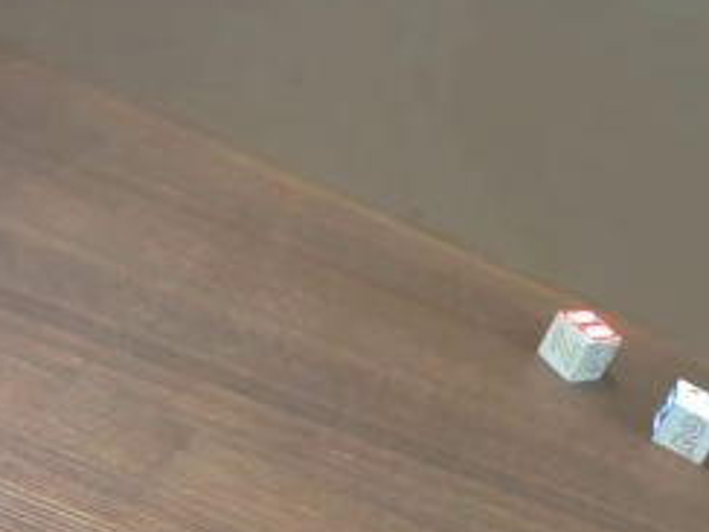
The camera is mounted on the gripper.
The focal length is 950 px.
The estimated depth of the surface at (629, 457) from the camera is 47.0 cm.
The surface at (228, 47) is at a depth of 62.7 cm.
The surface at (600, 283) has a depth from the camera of 62.4 cm.
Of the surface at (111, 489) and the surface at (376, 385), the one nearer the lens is the surface at (111, 489).
